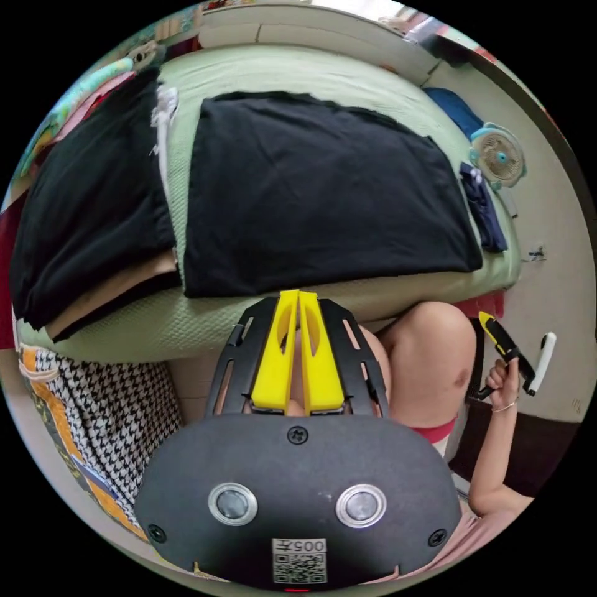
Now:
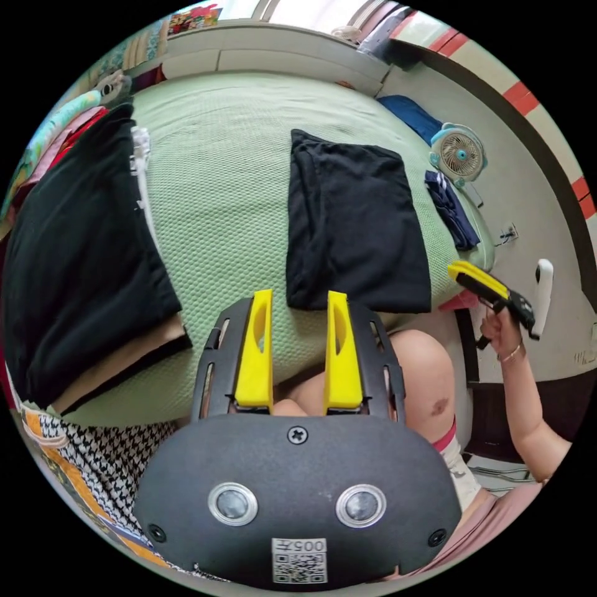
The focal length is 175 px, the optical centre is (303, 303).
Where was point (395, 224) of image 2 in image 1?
[419, 203]
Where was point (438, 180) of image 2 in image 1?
[472, 173]
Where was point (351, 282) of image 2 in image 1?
[358, 248]
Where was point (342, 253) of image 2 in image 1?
[354, 217]
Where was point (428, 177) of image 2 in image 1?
[463, 168]
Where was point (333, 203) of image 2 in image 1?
[353, 169]
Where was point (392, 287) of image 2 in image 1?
[404, 265]
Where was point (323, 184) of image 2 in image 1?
[345, 149]
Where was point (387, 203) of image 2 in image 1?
[414, 181]
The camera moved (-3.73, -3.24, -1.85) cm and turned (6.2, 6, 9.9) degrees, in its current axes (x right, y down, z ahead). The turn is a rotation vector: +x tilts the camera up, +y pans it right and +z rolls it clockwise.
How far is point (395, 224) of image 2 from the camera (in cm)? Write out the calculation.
Same point in image 1: (419, 203)
Lens distortion: too large to triangulate
Depth ≈ 35.7 cm
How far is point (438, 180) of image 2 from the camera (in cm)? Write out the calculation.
Same point in image 1: (472, 173)
Lens distortion: too large to triangulate
Depth ≈ 43.5 cm
